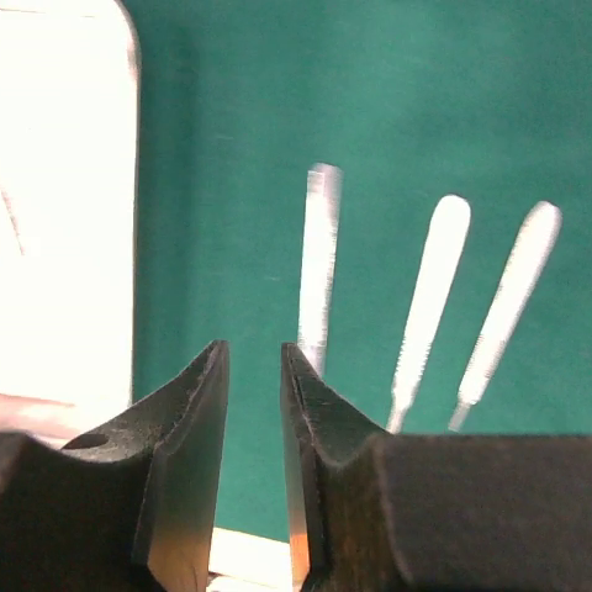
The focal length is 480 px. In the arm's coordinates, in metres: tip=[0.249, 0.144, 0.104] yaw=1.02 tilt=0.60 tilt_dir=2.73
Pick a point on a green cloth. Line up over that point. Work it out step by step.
Green cloth: pixel (508, 105)
Going straight down, the gripper lands at: (277, 282)
Offset right in the picture ≈ 0.098 m
Offset up in the picture ≈ 0.081 m
Picture right, in the arm's axes = (cos(yaw), sin(yaw)) = (cos(1.02), sin(1.02)) = (0.523, 0.852)
Picture up, in the arm's axes = (-sin(yaw), cos(yaw)) = (-0.852, 0.523)
Move = offset right × picture right + offset up × picture up = 0.098 × (0.523, 0.852) + 0.081 × (-0.852, 0.523) = (-0.018, 0.126) m
New position = tip + move = (0.249, 0.144) + (-0.018, 0.126) = (0.231, 0.270) m
Length of the move = √((-0.018)² + 0.126²) = 0.127 m
Lined up already (within 0.02 m)? 0.127 ≥ 0.02, so no
